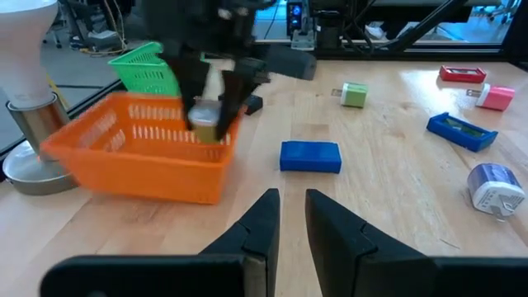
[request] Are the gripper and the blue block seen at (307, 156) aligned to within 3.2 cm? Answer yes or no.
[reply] no
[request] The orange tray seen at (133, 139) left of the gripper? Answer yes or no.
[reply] yes
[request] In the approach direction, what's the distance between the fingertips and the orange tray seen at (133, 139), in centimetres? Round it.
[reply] 20
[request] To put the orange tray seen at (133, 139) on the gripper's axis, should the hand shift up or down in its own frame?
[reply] down
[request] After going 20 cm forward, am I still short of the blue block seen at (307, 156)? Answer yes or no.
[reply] no
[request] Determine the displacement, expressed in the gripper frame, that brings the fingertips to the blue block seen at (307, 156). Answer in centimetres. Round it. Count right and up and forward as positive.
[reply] [3, -4, 16]
